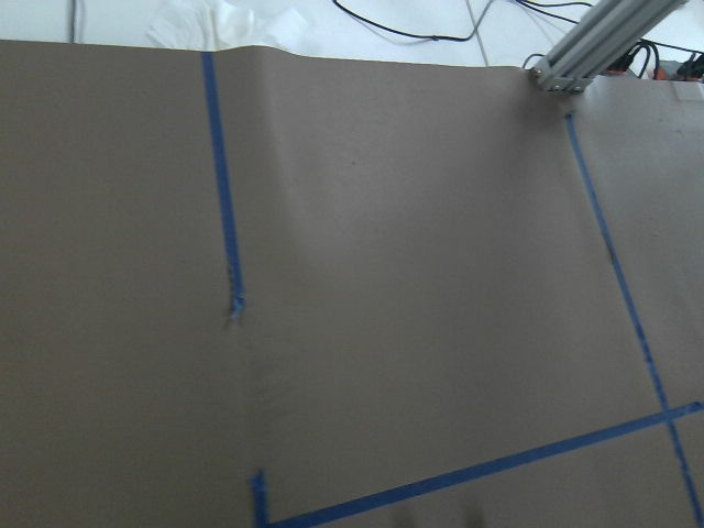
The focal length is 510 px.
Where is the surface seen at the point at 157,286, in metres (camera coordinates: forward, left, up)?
(0.379, 0.144, -0.014)

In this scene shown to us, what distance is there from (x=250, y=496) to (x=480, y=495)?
185 mm

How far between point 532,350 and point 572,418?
0.070 m

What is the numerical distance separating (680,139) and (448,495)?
0.545 metres

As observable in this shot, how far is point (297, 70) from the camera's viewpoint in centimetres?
48.2

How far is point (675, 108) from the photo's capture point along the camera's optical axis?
0.669 meters

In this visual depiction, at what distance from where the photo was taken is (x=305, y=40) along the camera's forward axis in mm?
622

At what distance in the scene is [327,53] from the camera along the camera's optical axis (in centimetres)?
62.9

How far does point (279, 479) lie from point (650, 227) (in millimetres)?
487

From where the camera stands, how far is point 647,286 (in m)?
0.549

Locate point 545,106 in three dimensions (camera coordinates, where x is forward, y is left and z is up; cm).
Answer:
(58.3, -21.9, 18.3)

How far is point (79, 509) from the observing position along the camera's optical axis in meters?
0.320

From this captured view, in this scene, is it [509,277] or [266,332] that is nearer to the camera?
[266,332]

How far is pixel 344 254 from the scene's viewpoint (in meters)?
0.439

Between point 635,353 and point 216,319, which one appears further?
point 635,353

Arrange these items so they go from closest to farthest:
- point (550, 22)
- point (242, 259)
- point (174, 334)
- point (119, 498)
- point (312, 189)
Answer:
point (119, 498)
point (174, 334)
point (242, 259)
point (312, 189)
point (550, 22)

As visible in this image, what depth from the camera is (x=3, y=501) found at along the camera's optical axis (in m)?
0.308

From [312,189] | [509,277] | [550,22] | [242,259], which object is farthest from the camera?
[550,22]

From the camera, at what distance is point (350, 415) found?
1.304 feet

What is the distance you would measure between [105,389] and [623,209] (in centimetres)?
54.4

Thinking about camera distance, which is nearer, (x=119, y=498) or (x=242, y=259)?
(x=119, y=498)

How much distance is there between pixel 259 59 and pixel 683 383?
0.530 m

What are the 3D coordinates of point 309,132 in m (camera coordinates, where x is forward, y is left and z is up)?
(0.466, 0.039, 0.122)
